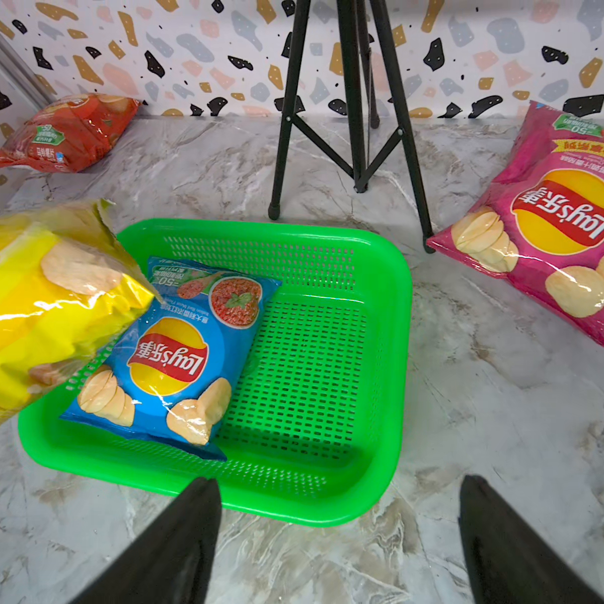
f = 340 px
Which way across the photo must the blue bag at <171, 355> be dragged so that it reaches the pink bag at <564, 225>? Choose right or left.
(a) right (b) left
(a) right
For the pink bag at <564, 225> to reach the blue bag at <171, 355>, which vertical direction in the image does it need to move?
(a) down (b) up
(a) down
